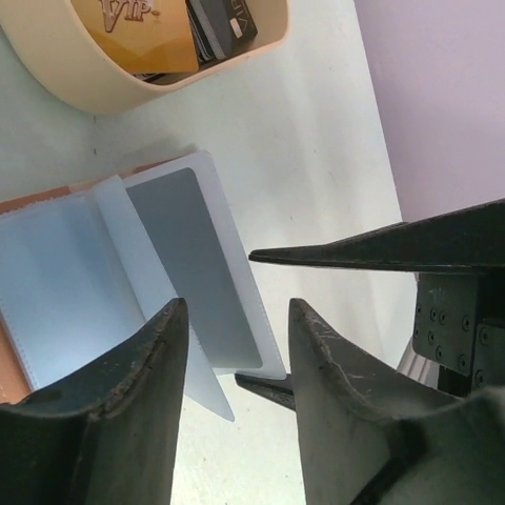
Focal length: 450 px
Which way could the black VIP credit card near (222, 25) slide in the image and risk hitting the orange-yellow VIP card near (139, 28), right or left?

left

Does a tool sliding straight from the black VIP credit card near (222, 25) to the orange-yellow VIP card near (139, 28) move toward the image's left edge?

yes

